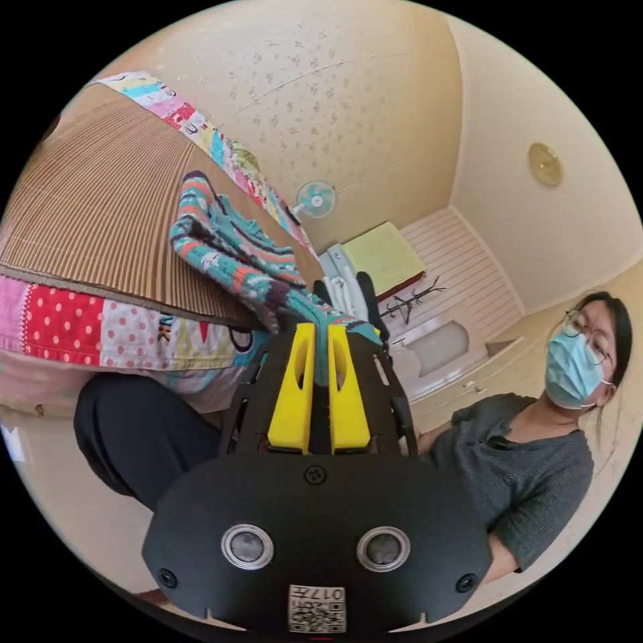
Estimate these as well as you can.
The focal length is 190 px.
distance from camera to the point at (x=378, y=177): 206.1 centimetres
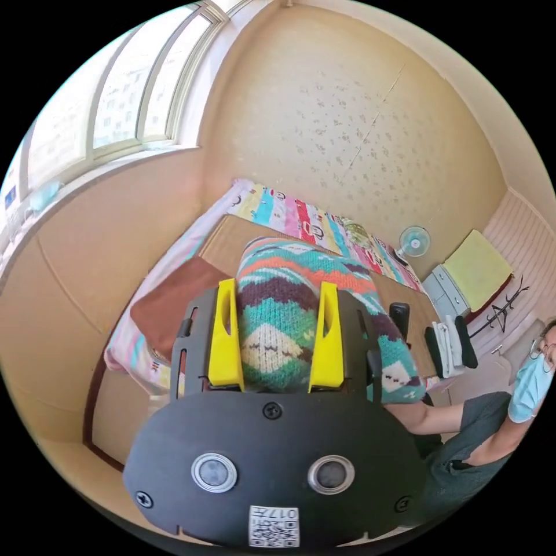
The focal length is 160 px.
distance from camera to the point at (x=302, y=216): 151.6 centimetres
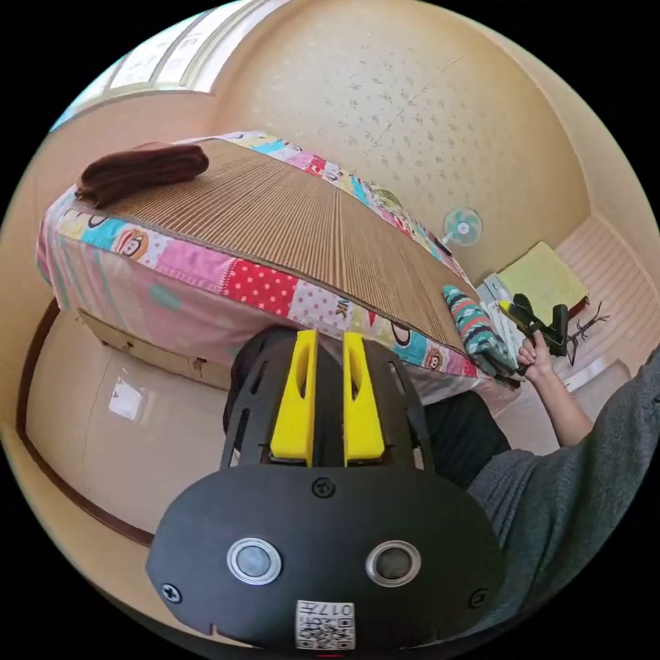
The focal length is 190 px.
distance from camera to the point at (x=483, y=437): 50.3 centimetres
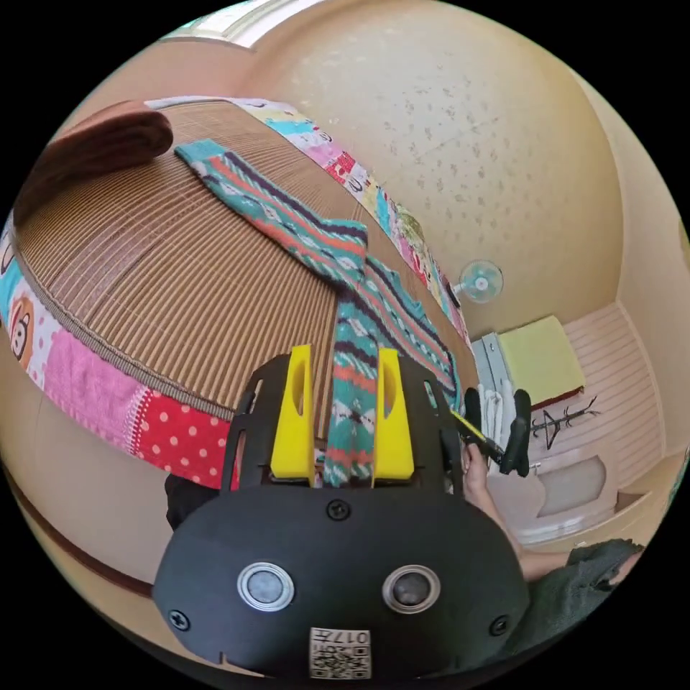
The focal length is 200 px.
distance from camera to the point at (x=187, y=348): 20.1 centimetres
